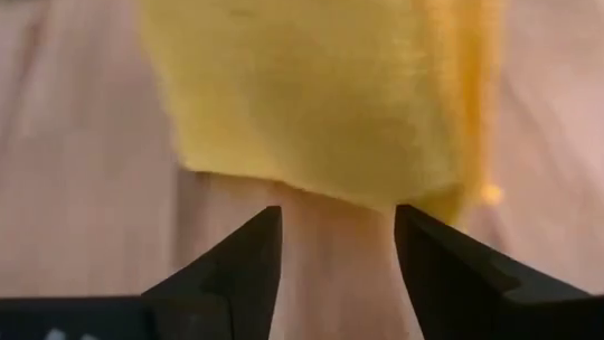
The depth of the spot at (254, 181) is 6.3 inches.
Measured from the camera, the spot at (300, 201) is 6.0 inches away.
The spot at (181, 285) lies at roughly 2.4 inches from the camera.
Ranking the spot at (242, 296) and the spot at (332, 214) by depth, the farther comes out as the spot at (332, 214).
Seen from the camera, the spot at (596, 72) lies at a depth of 6.3 inches.
